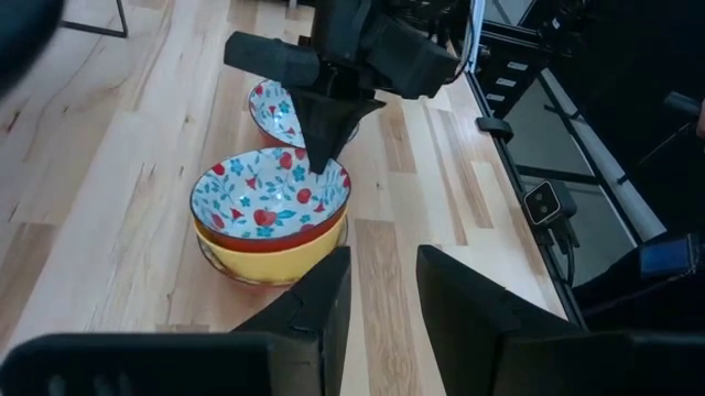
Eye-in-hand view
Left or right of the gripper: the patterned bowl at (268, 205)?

Left.

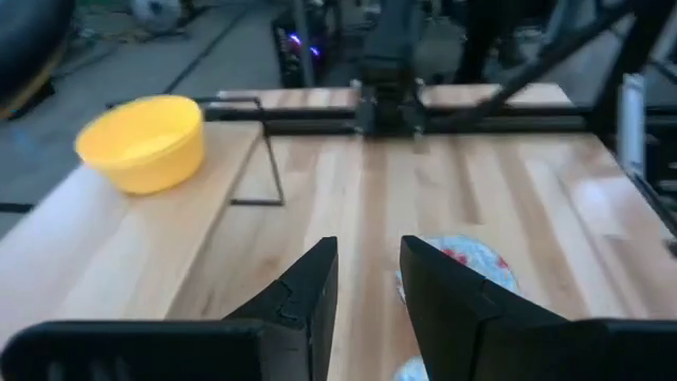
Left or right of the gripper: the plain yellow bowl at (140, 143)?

Left.

